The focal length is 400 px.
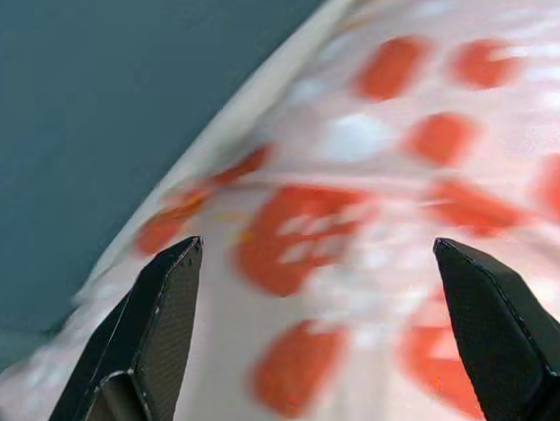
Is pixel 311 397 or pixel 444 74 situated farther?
pixel 444 74

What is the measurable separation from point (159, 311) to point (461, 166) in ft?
0.653

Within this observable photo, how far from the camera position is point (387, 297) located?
197 millimetres

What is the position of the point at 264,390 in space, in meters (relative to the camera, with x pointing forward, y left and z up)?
(0.193, 0.007, -0.086)

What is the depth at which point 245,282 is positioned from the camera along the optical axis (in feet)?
0.741

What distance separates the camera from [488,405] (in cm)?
8.4

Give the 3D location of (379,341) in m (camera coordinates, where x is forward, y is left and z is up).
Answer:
(0.187, -0.047, -0.061)

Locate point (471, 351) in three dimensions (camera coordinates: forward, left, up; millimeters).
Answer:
(93, -45, -33)

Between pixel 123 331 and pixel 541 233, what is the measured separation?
20.9 centimetres

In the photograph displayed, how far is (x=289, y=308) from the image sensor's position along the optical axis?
0.691 ft

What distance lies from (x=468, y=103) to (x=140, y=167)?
0.327m

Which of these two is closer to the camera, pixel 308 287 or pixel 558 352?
pixel 558 352

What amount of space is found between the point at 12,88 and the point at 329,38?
260 mm

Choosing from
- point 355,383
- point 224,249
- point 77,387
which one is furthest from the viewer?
point 224,249

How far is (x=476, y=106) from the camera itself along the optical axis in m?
0.247

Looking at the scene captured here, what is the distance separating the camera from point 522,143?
0.228 m

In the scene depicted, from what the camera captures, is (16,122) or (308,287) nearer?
(308,287)

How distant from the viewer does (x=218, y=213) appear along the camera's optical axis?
263 mm

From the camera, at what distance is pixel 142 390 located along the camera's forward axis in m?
0.070

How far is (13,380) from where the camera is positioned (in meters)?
0.279

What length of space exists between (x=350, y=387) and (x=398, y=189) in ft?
0.352

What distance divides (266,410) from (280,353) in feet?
0.086

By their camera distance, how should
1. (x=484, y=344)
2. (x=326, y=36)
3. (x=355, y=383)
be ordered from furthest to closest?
(x=326, y=36), (x=355, y=383), (x=484, y=344)
